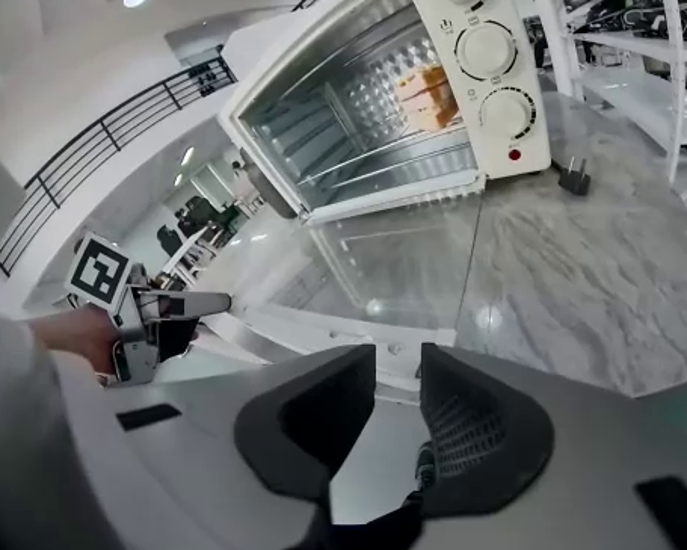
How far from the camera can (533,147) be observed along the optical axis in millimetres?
145

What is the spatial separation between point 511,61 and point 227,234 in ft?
15.228

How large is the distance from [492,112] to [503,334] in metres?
0.191

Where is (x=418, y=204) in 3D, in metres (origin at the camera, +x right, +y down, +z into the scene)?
(0.102, -0.096, 0.290)

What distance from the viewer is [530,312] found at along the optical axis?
12.8 centimetres

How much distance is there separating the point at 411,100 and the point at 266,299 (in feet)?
1.174

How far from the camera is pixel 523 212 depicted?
6.84 inches

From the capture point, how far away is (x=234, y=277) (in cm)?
57.2

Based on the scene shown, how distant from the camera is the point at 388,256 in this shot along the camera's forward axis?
0.863 ft

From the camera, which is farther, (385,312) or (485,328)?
(385,312)

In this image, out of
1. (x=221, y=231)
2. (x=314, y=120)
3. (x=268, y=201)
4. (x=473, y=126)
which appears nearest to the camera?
(x=473, y=126)

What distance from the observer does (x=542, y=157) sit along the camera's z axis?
0.483ft

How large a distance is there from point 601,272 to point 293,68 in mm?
388

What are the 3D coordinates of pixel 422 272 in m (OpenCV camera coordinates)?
(0.077, -0.001, 0.217)

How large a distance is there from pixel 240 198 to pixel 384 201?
4.719 meters

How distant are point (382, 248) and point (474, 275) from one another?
127 mm

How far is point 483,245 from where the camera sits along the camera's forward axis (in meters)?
0.186

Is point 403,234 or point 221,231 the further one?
point 221,231

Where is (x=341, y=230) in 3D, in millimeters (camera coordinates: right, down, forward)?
(-4, -73, 377)

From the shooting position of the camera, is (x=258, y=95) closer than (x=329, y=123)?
Yes

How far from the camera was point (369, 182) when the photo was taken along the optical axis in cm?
39.7

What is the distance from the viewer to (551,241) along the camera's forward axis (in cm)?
13.9

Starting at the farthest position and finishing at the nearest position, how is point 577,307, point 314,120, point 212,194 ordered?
point 212,194 > point 314,120 > point 577,307
